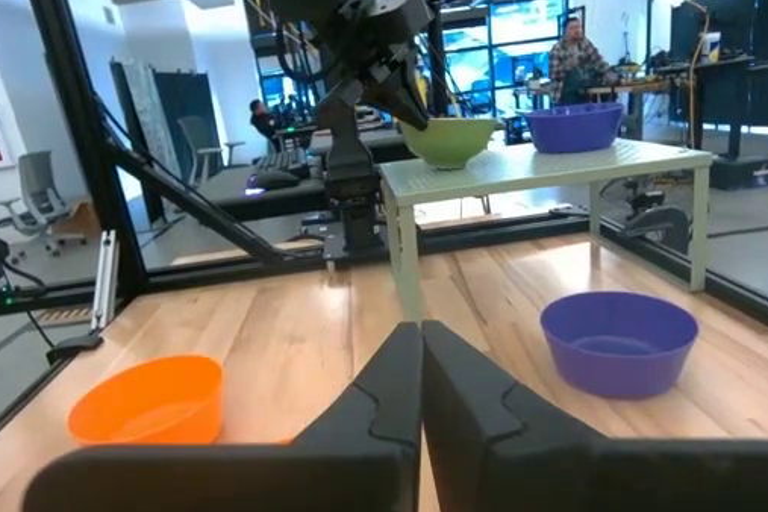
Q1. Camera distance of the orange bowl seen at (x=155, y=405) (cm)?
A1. 44.3 cm.

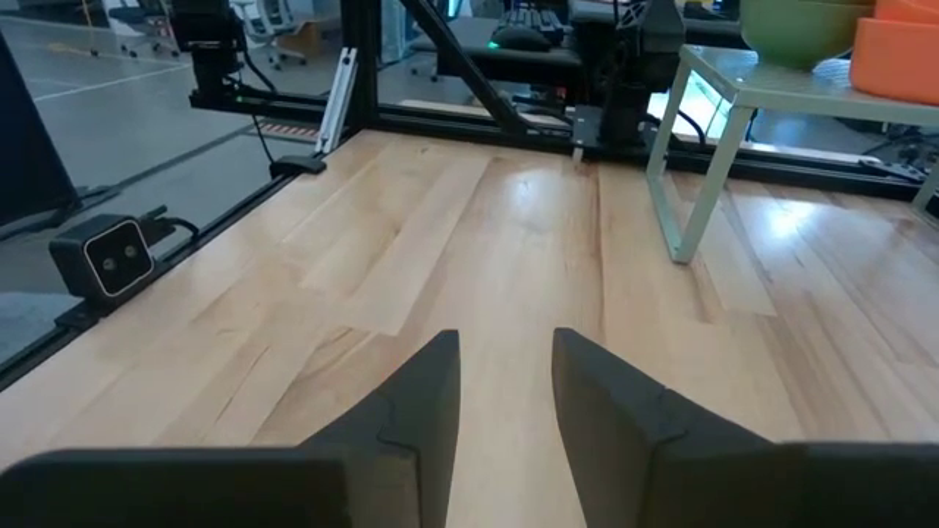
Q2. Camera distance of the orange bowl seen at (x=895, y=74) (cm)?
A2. 34.6 cm.

